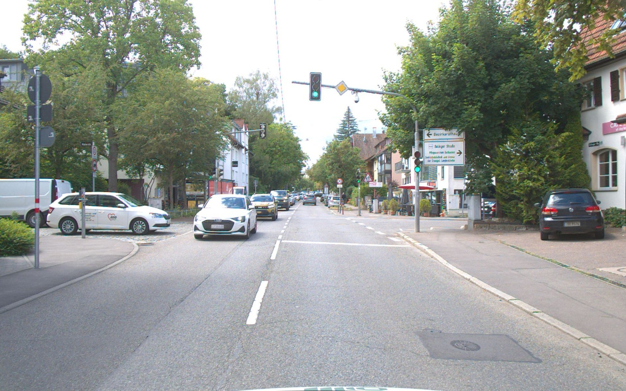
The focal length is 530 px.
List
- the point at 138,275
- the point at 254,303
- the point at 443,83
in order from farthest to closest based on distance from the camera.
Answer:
the point at 443,83 → the point at 138,275 → the point at 254,303

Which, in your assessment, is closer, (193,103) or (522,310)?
(522,310)

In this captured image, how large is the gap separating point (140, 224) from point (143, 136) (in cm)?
1148

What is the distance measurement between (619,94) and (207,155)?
20372 mm

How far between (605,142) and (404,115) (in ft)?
24.9

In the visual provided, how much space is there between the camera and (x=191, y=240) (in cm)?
1701

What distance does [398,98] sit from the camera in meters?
22.1

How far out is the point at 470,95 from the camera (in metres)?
20.1

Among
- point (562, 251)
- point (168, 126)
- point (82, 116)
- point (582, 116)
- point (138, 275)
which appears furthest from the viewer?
point (168, 126)

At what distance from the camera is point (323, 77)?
20546 mm

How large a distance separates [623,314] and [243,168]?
6935 cm

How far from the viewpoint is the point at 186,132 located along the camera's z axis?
90.2ft

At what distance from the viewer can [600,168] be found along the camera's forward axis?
20.5m

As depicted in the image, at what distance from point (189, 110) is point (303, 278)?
25.9 m

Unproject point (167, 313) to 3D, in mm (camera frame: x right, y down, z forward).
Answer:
(-1970, 1505, 6876)

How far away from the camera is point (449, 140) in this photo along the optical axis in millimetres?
20623

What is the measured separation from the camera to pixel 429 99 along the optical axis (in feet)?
74.9

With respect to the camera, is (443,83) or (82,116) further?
(82,116)

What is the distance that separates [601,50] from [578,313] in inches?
145

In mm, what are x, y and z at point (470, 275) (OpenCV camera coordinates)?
(3070, 1595, 10566)

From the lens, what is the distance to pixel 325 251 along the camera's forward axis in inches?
570

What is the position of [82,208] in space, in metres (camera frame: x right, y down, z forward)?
(-7.56, 0.49, 16.91)

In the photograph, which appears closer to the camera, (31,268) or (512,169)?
(31,268)
